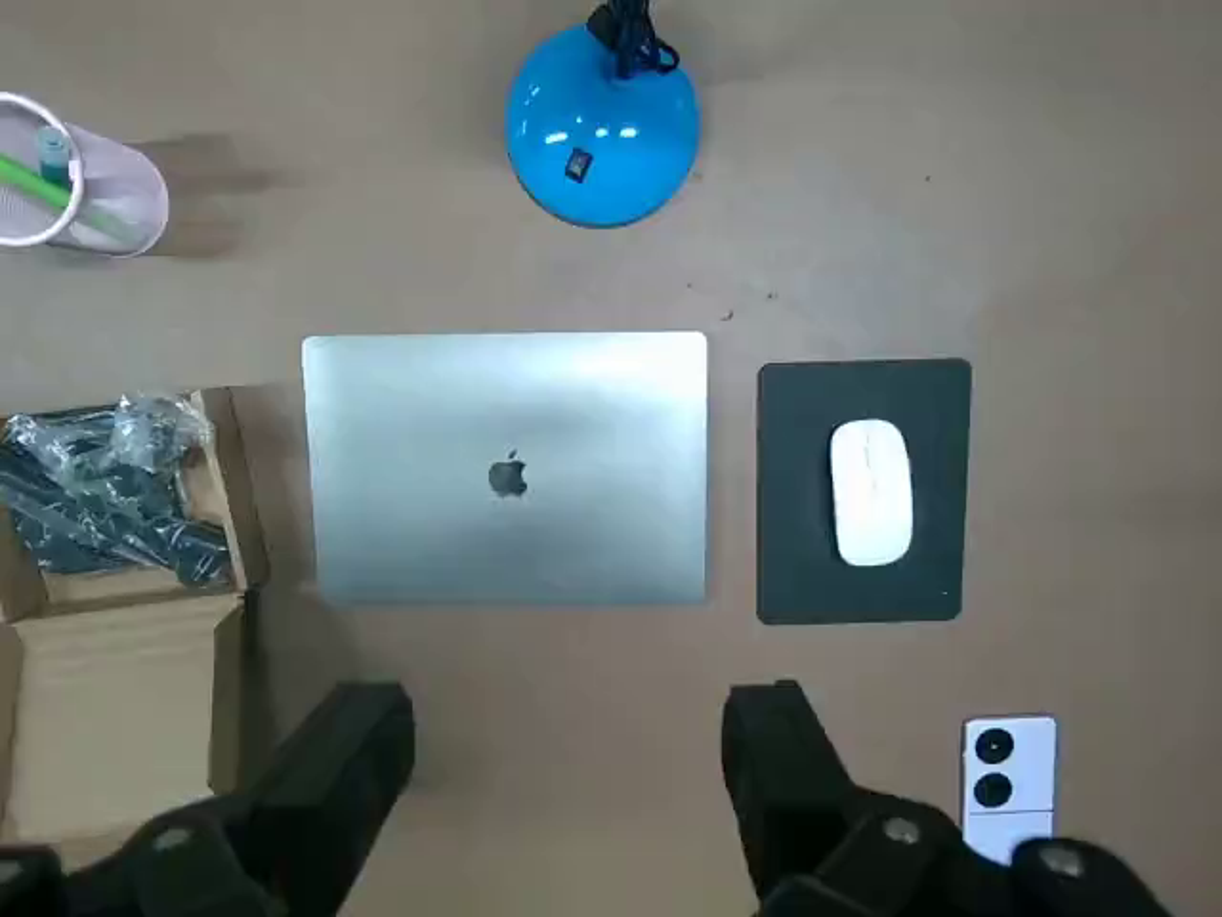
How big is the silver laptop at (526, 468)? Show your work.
Real size ≈ 30.3 cm
Endpoints: (311, 471), (704, 467)
Size in pixels = √((704 - 311)² + (471 - 467)²) = 393 px
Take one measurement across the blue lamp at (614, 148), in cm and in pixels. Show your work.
Real size ≈ 13.7 cm
Endpoints: (555, 37), (648, 212)
Size in pixels = √((648 - 555)² + (212 - 37)²) = 198 px
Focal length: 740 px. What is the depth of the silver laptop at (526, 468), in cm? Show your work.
Depth = focal length × real size / size in pixels = 740 × 30.3 / 393 = 57.1 cm
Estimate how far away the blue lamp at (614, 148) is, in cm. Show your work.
Depth = focal length × real size / size in pixels = 740 × 13.7 / 198 = 51.2 cm
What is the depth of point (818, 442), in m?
0.568
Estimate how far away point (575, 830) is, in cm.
61.9
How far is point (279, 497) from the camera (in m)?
0.578
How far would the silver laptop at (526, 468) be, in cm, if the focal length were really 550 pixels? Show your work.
Depth = focal length × real size / size in pixels = 550 × 30.3 / 393 = 42.4 cm
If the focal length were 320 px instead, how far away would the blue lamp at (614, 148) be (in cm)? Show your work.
Depth = focal length × real size / size in pixels = 320 × 13.7 / 198 = 22.1 cm
